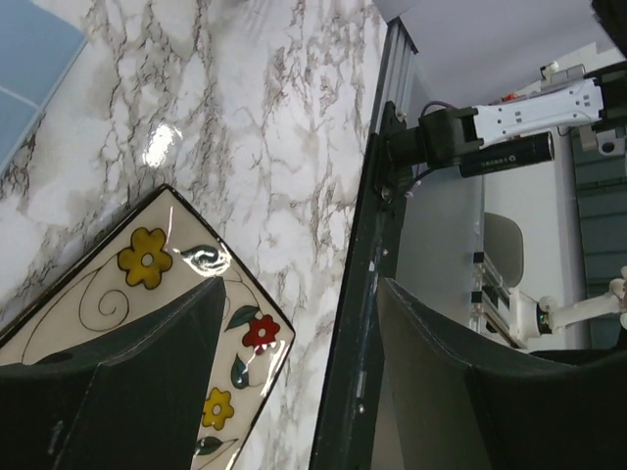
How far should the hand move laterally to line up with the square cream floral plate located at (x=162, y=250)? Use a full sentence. The left/right gap between the gripper fingers and the square cream floral plate measures 119 millimeters left.
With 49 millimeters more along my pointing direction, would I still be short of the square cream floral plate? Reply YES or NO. YES
